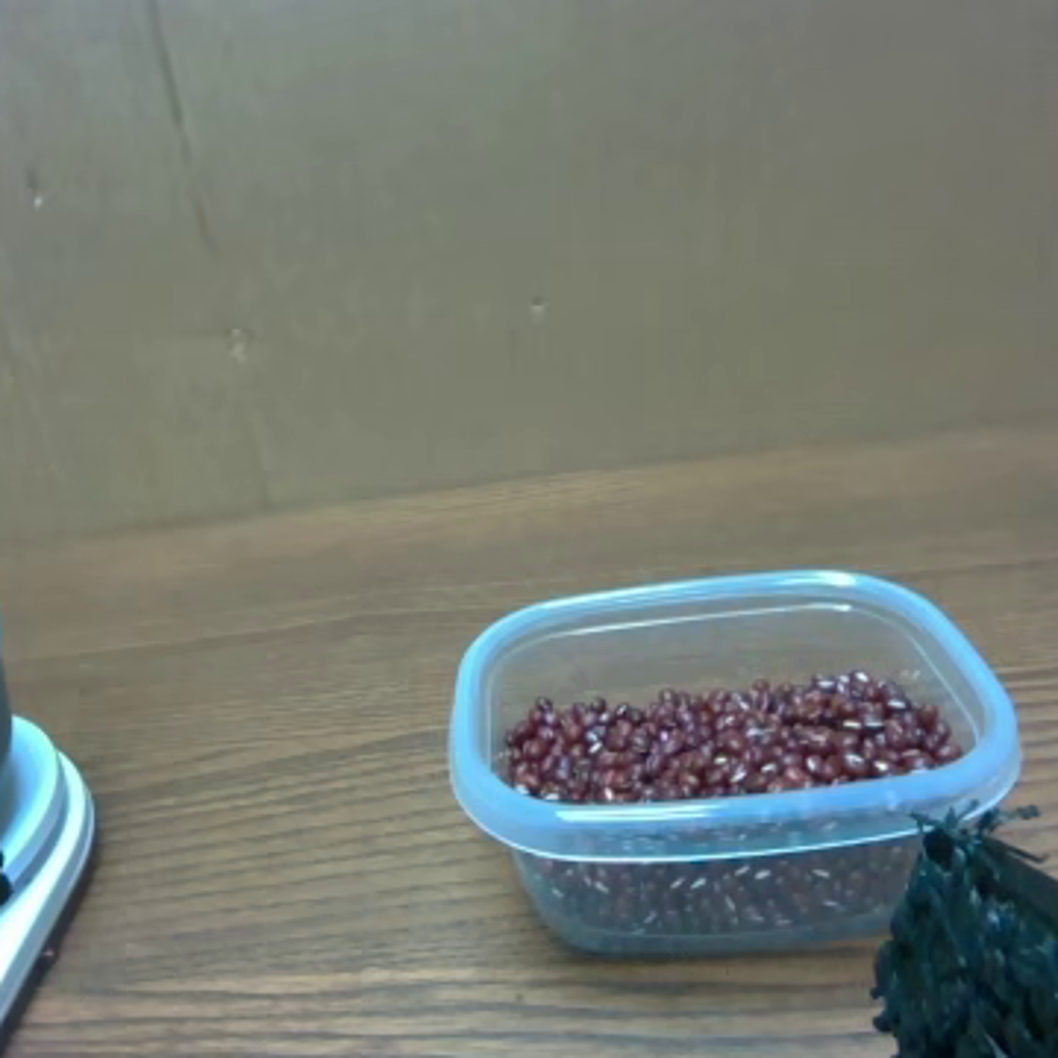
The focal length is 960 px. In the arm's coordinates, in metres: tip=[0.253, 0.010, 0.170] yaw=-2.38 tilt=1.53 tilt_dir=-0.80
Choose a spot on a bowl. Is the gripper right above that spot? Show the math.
Bowl: at (759, 871)
Going straight down, the gripper lands: below the picture
Error right in the picture ≈ 0.064 m
Error up in the picture ≈ 0.119 m
Picture right, in the arm's axes = (cos(yaw), sin(yaw)) = (cos(-2.38), sin(-2.38)) = (-0.724, -0.690)
Picture up, in the arm's axes = (-sin(yaw), cos(yaw)) = (0.690, -0.724)
Move = error right * picture right + error up * picture up = 0.064 * (-0.724, -0.690) + 0.119 * (0.690, -0.724) = (0.036, -0.130) m
Target = tip + move = (0.253, 0.010) + (0.036, -0.130) = (0.289, -0.120) m
Distance to move = sqrt(0.036^2 + (-0.130)^2) = 0.135 m
Lined up (within 0.02 m)? 0.135 >= 0.02, so no
